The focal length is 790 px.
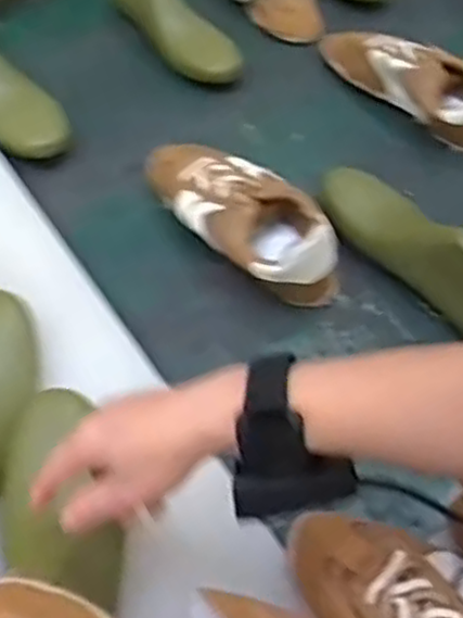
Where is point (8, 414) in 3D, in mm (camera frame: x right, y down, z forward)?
(-168, 76, 617)

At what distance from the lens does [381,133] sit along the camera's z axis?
92.2cm

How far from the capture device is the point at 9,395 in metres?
0.627

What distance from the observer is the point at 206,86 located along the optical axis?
0.930m

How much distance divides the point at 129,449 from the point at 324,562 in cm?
19.2

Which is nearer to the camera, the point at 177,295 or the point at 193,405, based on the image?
the point at 193,405

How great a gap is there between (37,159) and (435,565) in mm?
570

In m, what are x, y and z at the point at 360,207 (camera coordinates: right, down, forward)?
(0.132, -0.104, 0.795)

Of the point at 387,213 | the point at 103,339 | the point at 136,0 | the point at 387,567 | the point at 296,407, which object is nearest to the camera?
the point at 296,407

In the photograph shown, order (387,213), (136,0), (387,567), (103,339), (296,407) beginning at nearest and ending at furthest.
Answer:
(296,407), (387,567), (103,339), (387,213), (136,0)

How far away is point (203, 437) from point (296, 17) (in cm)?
73.3

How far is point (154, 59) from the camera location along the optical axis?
95.6 cm

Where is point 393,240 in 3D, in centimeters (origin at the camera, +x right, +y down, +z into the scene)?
(15.9, -6.8, 77.0)

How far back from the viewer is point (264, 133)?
89.6 centimetres

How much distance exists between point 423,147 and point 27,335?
511 mm

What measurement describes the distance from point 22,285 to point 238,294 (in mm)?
202

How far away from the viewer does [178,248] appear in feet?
2.557

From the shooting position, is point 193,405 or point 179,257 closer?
point 193,405

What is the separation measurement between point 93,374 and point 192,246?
0.546ft

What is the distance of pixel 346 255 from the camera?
818 millimetres

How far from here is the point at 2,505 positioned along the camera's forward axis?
58.8 cm

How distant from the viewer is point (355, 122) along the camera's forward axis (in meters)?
0.930

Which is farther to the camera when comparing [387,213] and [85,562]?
[387,213]
